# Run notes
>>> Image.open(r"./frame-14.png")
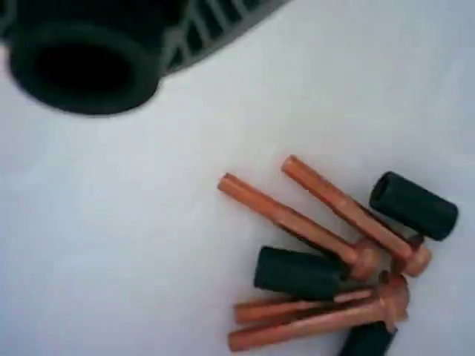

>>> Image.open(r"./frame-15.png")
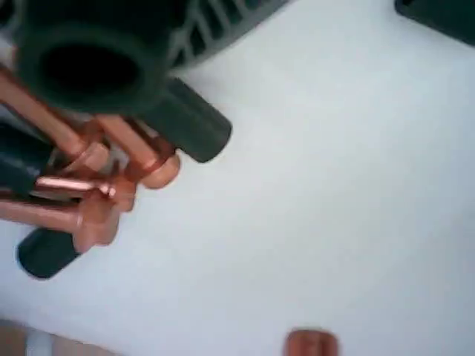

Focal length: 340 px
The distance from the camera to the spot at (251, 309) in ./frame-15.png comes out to 17.8 centimetres.
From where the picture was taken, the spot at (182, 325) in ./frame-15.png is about 17.7 centimetres away.
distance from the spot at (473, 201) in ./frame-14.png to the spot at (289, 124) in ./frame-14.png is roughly 15.3 centimetres
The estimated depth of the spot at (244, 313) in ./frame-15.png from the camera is 17.8 centimetres.
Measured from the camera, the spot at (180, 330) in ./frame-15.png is 17.7 centimetres away.
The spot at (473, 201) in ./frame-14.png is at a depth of 25.8 centimetres.
